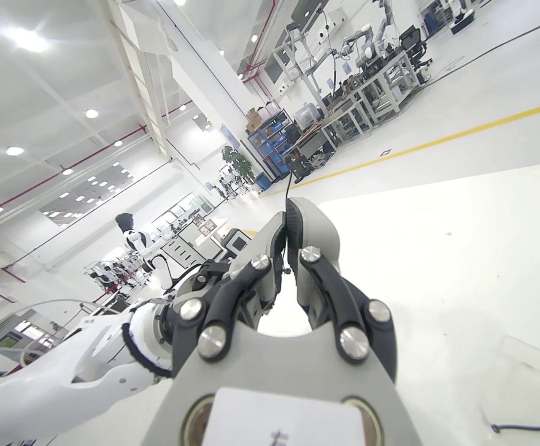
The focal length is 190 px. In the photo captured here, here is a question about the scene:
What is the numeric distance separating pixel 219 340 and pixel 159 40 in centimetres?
598.4

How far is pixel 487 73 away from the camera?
2.412 meters

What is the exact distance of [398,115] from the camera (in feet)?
11.188

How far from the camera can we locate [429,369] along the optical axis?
0.767 feet

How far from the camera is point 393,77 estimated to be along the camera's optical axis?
146.79 inches

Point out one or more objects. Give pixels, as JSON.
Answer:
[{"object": "zip tie", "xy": [288, 186]}]

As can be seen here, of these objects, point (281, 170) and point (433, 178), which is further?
point (281, 170)

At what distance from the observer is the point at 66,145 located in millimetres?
4852

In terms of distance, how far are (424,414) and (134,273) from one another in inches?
227.17

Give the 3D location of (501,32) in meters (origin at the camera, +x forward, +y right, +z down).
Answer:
(3.040, 3.554, -2.900)

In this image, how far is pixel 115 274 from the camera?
4504mm

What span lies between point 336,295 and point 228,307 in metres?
0.041

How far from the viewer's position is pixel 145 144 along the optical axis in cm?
644.4

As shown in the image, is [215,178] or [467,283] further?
[215,178]

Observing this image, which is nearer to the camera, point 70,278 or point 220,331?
point 220,331

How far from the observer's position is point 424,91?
350.1 centimetres

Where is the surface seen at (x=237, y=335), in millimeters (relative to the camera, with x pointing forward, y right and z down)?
(62, -16, 42)

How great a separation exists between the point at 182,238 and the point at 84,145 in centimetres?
487.8
